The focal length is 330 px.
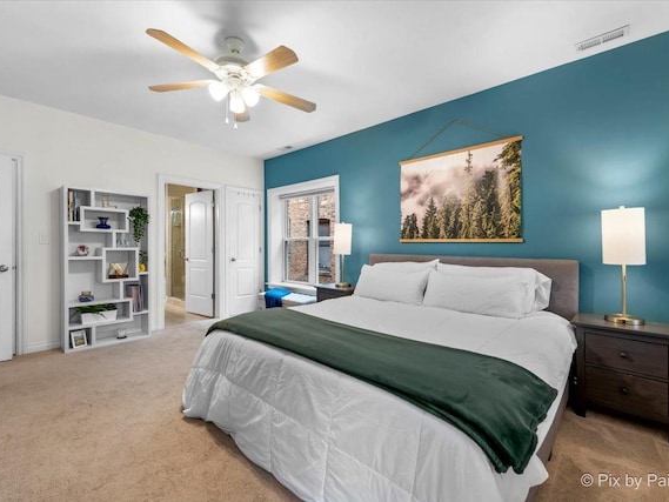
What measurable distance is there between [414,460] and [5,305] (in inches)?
164

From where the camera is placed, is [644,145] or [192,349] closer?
[644,145]

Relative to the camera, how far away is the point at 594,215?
2.53 metres

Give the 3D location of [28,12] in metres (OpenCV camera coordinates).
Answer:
(-1.94, -1.52, 2.15)

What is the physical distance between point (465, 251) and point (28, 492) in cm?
339

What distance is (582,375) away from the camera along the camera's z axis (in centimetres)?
218

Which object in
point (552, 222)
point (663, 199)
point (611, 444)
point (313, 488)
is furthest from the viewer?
point (552, 222)

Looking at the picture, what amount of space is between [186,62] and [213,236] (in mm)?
2974

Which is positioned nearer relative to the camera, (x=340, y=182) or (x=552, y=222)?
(x=552, y=222)

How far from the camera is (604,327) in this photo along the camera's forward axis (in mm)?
2075

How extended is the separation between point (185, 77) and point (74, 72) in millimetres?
909

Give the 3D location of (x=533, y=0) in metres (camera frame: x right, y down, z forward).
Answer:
(1.19, -1.50, 1.96)

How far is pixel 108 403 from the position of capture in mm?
2446

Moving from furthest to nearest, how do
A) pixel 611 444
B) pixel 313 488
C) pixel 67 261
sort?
pixel 67 261, pixel 611 444, pixel 313 488

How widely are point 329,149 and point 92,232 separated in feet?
10.0

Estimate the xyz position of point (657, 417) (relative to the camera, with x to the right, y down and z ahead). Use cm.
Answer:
(191, 99, 193)

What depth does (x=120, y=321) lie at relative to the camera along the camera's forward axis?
13.0ft

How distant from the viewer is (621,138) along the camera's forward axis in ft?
7.90

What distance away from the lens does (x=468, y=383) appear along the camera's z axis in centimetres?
121

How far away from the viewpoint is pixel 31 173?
3.55m

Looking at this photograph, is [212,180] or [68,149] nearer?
[68,149]

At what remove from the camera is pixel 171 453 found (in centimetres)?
186

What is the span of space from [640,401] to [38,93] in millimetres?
5506
